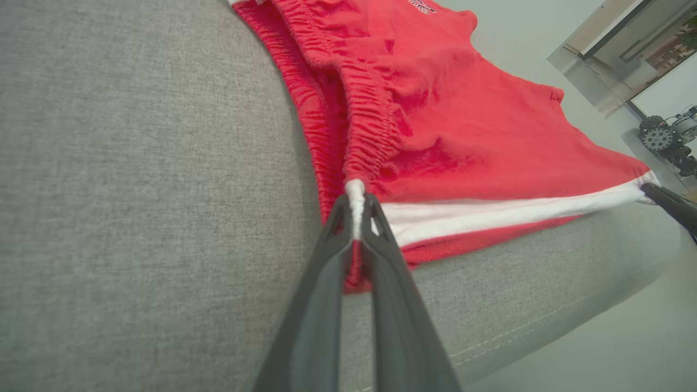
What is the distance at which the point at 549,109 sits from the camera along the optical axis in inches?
11.00

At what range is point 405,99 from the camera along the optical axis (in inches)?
6.54

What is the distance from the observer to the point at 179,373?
0.281 ft

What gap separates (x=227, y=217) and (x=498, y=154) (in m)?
0.187

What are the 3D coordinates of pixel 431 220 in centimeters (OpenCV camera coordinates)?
(4.7, 1.8, 15.0)

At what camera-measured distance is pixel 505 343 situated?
146 millimetres

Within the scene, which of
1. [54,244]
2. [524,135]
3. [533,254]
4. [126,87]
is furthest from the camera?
[524,135]

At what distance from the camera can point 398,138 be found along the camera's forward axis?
0.453 feet

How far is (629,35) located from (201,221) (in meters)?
5.762

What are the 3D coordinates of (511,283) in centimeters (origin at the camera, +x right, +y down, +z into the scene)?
(10.1, 6.0, 16.3)

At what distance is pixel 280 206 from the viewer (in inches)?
4.68

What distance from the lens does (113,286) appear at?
8.5cm

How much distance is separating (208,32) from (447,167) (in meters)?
0.160

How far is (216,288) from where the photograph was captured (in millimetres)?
98

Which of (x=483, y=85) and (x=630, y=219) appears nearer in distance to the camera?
(x=483, y=85)

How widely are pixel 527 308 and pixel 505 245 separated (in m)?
0.040

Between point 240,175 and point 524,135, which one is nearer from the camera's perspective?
point 240,175

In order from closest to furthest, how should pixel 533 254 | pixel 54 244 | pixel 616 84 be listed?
1. pixel 54 244
2. pixel 533 254
3. pixel 616 84

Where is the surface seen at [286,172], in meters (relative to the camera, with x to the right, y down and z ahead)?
(-0.030, -0.007, 0.126)

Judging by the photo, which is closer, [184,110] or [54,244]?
[54,244]

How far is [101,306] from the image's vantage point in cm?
8.2

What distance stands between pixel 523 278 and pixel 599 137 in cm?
31.4
